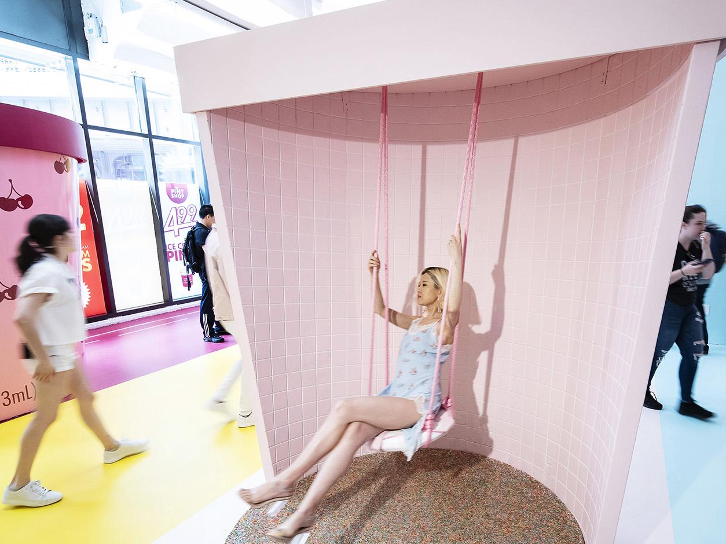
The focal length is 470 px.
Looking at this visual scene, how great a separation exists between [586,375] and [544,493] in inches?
27.1

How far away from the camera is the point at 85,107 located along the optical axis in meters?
6.82

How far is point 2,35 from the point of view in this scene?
6.00 metres

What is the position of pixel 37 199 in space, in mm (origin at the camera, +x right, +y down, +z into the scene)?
(-2295, -481, 3851)

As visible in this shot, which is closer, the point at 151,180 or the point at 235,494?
the point at 235,494

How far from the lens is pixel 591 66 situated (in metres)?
2.07

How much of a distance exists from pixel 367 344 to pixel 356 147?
3.55 feet

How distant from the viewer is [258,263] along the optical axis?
2358mm

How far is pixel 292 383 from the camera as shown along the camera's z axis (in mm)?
2519

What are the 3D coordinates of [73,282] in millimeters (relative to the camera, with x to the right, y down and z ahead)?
(-1467, 83, 2697)

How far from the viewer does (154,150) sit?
308 inches

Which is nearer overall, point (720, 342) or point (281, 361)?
point (281, 361)

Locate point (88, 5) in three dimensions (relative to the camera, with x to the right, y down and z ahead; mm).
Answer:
(-3249, -3174, 6696)

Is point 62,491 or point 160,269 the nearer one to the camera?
point 62,491

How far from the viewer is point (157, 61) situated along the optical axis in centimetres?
724

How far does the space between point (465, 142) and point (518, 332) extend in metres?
1.05

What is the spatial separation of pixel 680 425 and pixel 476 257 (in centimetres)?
201

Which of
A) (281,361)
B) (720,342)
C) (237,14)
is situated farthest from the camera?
(237,14)

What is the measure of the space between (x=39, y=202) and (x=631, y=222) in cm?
396

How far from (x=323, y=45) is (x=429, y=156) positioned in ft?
3.24

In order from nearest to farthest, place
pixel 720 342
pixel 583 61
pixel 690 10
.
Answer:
1. pixel 690 10
2. pixel 583 61
3. pixel 720 342

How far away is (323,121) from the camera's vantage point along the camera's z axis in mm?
2540

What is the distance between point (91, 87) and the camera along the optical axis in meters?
7.06
